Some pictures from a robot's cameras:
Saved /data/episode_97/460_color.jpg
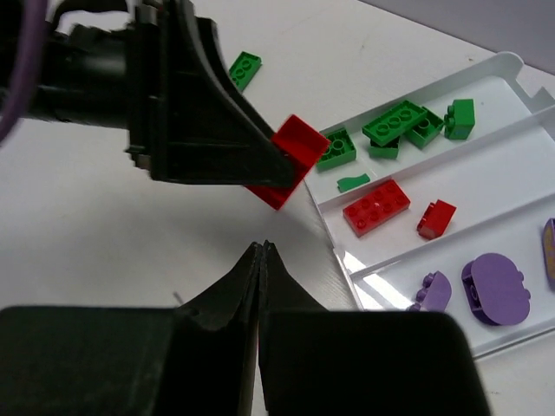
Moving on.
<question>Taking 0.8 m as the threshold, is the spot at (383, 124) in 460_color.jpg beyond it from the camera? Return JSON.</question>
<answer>{"value": false}</answer>
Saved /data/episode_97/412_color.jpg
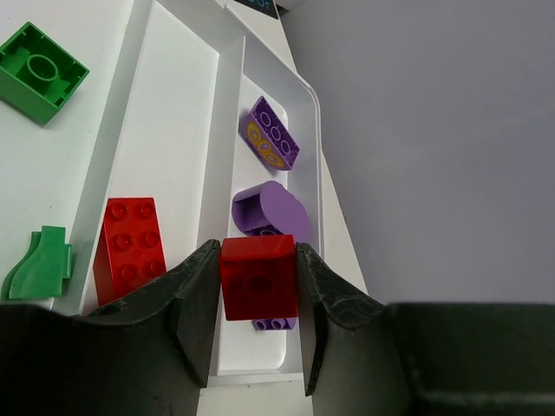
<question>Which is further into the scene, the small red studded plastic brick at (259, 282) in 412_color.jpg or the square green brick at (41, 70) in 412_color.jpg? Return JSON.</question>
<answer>{"value": "square green brick"}</answer>
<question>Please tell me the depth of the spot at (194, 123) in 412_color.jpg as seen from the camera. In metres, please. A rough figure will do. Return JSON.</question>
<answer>{"value_m": 0.26}</answer>
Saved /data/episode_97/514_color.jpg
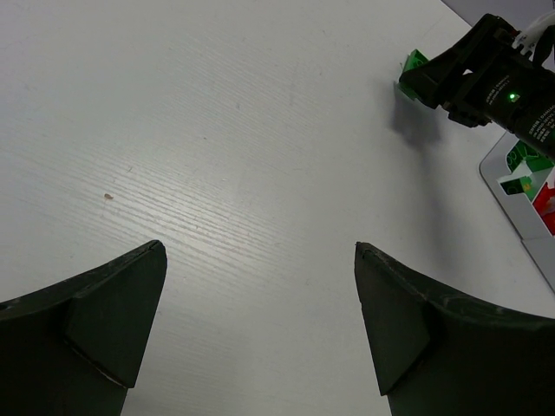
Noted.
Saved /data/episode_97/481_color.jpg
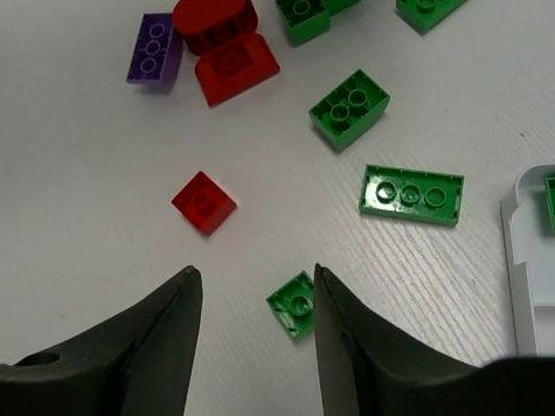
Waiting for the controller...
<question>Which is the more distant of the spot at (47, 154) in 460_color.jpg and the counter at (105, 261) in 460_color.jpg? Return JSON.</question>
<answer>{"value": "spot at (47, 154) in 460_color.jpg"}</answer>
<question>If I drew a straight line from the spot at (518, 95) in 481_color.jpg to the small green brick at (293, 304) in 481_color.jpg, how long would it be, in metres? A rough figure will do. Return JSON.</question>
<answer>{"value_m": 0.21}</answer>
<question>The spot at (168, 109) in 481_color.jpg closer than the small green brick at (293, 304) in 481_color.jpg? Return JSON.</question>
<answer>{"value": false}</answer>
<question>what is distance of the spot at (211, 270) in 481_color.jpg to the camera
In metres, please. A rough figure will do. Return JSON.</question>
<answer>{"value_m": 0.33}</answer>
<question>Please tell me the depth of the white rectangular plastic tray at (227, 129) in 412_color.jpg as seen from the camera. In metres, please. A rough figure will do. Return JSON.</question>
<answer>{"value_m": 0.26}</answer>
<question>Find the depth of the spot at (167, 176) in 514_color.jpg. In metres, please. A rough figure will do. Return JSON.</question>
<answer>{"value_m": 0.30}</answer>
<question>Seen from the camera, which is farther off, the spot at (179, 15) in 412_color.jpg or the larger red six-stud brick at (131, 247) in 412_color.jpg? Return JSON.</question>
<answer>{"value": "spot at (179, 15) in 412_color.jpg"}</answer>
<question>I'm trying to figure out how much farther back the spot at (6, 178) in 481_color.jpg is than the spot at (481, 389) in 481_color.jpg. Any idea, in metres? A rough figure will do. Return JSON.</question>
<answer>{"value_m": 0.36}</answer>
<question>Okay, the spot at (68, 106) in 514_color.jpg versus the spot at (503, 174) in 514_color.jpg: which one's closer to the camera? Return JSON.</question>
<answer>{"value": "spot at (68, 106) in 514_color.jpg"}</answer>
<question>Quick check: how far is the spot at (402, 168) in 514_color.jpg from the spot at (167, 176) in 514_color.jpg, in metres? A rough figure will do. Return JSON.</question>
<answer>{"value_m": 0.29}</answer>
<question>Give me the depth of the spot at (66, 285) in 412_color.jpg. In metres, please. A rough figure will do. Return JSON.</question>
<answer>{"value_m": 0.15}</answer>
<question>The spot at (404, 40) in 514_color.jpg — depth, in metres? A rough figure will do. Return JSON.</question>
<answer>{"value_m": 0.47}</answer>
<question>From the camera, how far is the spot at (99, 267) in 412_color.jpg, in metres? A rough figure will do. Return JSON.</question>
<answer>{"value_m": 0.17}</answer>
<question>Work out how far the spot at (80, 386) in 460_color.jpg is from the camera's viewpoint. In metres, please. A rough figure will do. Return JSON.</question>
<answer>{"value_m": 0.03}</answer>
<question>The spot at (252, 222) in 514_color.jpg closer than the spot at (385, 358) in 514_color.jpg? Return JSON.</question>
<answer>{"value": false}</answer>
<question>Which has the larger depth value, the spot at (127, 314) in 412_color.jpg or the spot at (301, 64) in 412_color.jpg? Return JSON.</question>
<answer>{"value": "spot at (301, 64) in 412_color.jpg"}</answer>
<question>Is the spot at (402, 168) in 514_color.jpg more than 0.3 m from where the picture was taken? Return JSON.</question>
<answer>{"value": true}</answer>
